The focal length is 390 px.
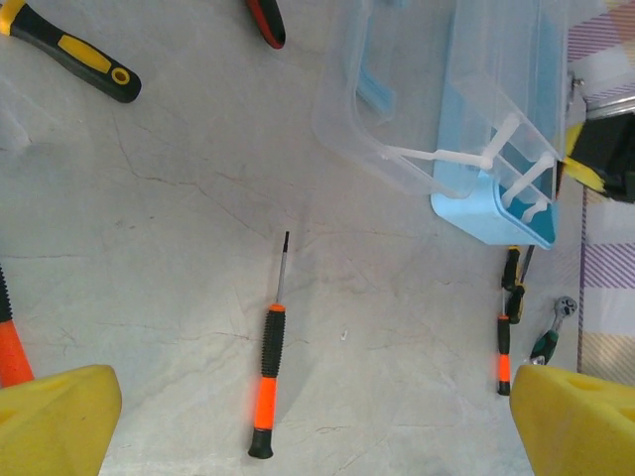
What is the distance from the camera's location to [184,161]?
229 millimetres

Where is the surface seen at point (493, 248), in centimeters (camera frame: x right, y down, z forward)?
(22.6, 1.1, 48.3)

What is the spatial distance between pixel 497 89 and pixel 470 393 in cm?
34.3

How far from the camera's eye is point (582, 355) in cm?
72.9

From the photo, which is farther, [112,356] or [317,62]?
[317,62]

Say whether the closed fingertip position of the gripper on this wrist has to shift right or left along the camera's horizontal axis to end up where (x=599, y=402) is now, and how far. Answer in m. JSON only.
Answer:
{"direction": "right", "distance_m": 0.051}

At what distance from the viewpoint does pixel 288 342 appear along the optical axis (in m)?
0.272

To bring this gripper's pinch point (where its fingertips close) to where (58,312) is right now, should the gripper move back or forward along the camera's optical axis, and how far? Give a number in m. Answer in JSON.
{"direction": "forward", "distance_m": 0.092}

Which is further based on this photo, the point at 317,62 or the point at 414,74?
the point at 414,74

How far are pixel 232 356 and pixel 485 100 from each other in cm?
21.6

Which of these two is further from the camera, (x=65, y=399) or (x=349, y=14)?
(x=349, y=14)

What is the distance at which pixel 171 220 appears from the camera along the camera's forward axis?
0.730ft

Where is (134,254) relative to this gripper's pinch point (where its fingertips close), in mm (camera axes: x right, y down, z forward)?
(-96, -27, 116)

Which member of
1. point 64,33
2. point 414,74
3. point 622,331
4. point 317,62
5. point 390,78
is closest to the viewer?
point 64,33

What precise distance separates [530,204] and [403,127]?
138 mm

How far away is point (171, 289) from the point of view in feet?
0.724

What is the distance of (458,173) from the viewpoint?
0.354 m

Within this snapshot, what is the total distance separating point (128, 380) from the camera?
203mm

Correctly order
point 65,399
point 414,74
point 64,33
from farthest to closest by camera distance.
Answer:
1. point 414,74
2. point 64,33
3. point 65,399

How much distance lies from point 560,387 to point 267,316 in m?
0.200

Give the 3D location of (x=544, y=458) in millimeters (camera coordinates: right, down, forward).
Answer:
(49, 46, 82)

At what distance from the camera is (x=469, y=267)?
441mm

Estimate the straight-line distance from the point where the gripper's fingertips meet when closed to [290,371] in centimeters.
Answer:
18.9

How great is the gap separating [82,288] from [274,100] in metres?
0.171

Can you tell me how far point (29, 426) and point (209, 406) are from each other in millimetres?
181

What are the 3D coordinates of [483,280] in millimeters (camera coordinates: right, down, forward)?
(205, 49, 463)

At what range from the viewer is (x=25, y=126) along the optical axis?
18.0cm
